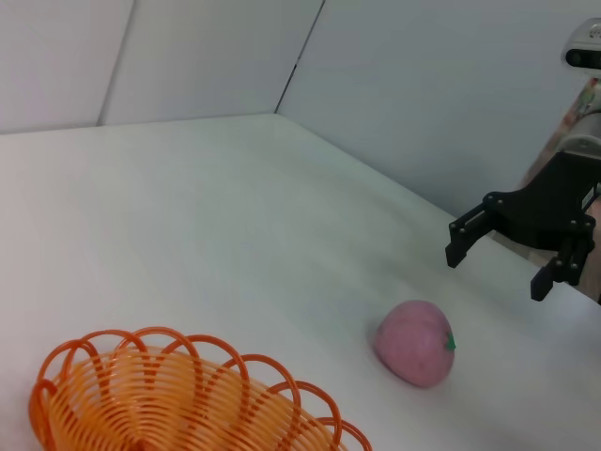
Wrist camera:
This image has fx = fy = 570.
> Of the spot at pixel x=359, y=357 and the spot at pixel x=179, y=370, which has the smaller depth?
the spot at pixel x=179, y=370
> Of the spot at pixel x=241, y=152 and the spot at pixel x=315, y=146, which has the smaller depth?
the spot at pixel x=241, y=152
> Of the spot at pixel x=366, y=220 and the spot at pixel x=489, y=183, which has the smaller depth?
the spot at pixel x=366, y=220
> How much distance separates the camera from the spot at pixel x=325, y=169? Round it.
78 cm
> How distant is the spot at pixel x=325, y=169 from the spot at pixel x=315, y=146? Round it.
9 cm
